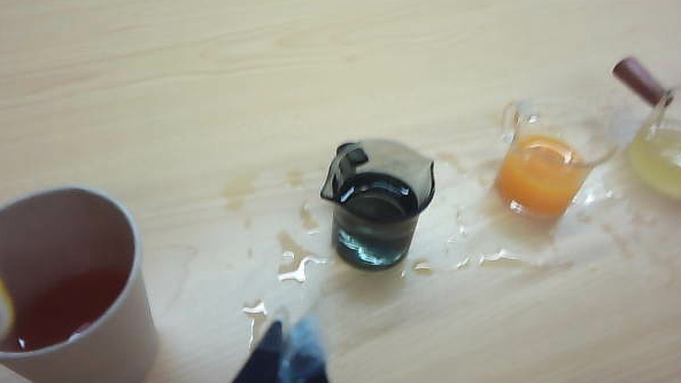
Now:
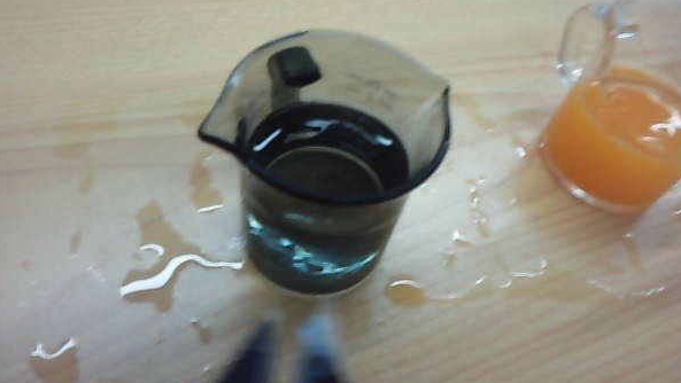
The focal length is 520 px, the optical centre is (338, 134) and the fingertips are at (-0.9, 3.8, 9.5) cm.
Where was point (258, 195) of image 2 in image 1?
[349, 221]
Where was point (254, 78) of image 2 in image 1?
[339, 165]
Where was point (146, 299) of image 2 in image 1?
[292, 279]
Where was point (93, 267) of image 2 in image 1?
[262, 265]
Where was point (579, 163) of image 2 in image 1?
[516, 191]
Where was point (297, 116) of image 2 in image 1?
[359, 181]
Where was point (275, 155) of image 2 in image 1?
[349, 200]
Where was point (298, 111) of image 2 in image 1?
[359, 179]
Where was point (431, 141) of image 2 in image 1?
[426, 189]
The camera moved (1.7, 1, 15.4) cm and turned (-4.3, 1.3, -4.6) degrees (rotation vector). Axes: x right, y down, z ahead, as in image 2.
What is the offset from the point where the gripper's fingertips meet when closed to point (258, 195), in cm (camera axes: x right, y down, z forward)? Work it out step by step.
Same point in image 1: (349, 221)
Lens distortion: small
Corrected for the turn = (349, 221) rotated by (4.3, -1.3, 4.6) degrees = (332, 181)
Parallax in x = 332 - 258 = 74 px
Pixels from centre = 332 - 338 = -6 px
Depth = (focal length * move right - pixels from centre * move ahead) / parallax = (520 * 1.7 - (-6) * 15.4) / 74 = (884 - (-92.4)) / 74 = 976.4 / 74 = 13.2 cm
Right of the camera = (x - centre x) * depth / focal length = (258 - 338) * 13.2 / 520 = -2.0 cm
Down from the camera = (y - centre y) * depth / focal length = (195 - 134) * 13.2 / 520 = 1.5 cm
From the fingertips = (right, down, depth) - fingertips = (-2.0, 1.5, 13.2) - (-0.9, 3.8, 9.5) = (-1.1, -2.3, 3.7) cm
Between the fingers? no
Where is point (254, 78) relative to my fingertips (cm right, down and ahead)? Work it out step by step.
Same point in image 1: (339, 165)
Lens distortion: small
Corrected for the turn = (339, 165) rotated by (4.3, -1.3, 4.6) degrees = (326, 125)
Parallax in x = 326 - 254 = 72 px
Pixels from centre = 326 - 338 = -12 px
Depth = (focal length * move right - pixels from centre * move ahead) / parallax = (520 * 1.7 - (-12) * 15.4) / 72 = (884 - (-184.8)) / 72 = 1068.8 / 72 = 14.8 cm
Right of the camera = (x - centre x) * depth / focal length = (254 - 338) * 14.8 / 520 = -2.4 cm
Down from the camera = (y - centre y) * depth / focal length = (78 - 134) * 14.8 / 520 = -1.6 cm
From the fingertips = (right, down, depth) - fingertips = (-2.4, -1.6, 14.8) - (-0.9, 3.8, 9.5) = (-1.5, -5.4, 5.3) cm
Between the fingers? no
